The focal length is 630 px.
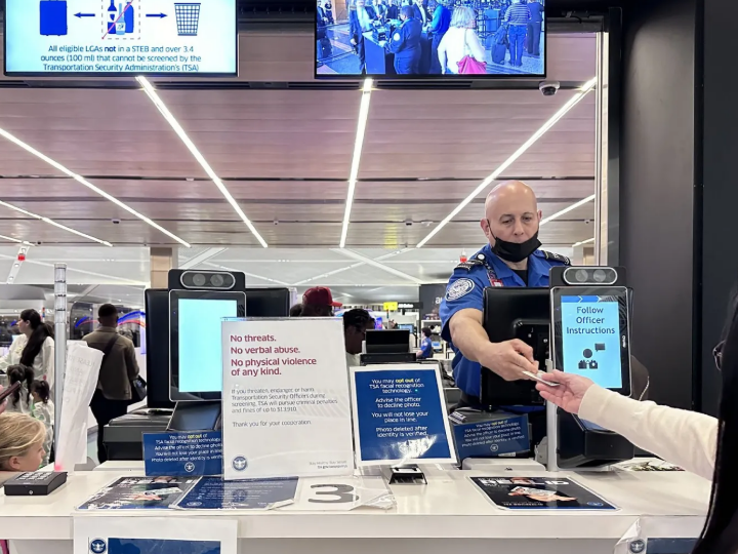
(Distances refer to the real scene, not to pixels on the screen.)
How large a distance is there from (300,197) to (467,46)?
5.04 meters

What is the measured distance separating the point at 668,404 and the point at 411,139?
3.25 meters

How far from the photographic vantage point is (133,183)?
261 inches

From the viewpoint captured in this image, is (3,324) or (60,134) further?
(3,324)

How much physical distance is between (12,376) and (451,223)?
20.7ft

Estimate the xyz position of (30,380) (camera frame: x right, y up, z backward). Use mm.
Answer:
(-2733, -831, -4981)

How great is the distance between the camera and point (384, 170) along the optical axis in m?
6.29

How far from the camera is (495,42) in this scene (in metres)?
2.70

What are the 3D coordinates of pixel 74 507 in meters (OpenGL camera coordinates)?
(-0.61, -0.48, -1.29)

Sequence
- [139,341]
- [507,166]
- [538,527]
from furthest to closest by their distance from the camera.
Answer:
[139,341] > [507,166] > [538,527]

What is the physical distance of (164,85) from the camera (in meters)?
3.79

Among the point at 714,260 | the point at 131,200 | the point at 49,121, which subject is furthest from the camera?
the point at 131,200

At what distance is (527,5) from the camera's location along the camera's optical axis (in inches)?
106

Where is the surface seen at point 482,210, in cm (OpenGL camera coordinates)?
(147, 86, -837)

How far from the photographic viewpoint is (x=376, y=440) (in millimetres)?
1506

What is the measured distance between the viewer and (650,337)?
2.61 meters

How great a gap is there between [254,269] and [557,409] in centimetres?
1585

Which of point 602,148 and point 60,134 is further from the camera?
point 60,134

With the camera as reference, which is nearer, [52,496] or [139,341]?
[52,496]

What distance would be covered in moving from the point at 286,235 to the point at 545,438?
909 cm

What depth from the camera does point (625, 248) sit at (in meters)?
2.85

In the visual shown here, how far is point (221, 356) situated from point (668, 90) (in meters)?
2.03

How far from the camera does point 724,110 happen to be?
235cm
